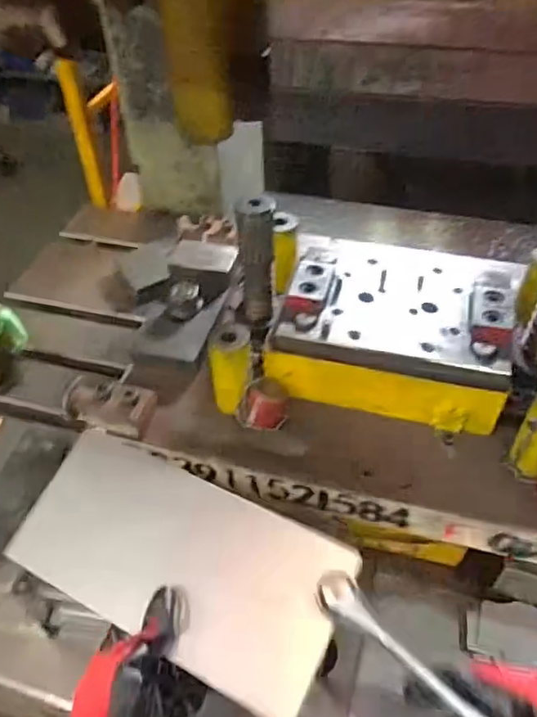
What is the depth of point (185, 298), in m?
0.659
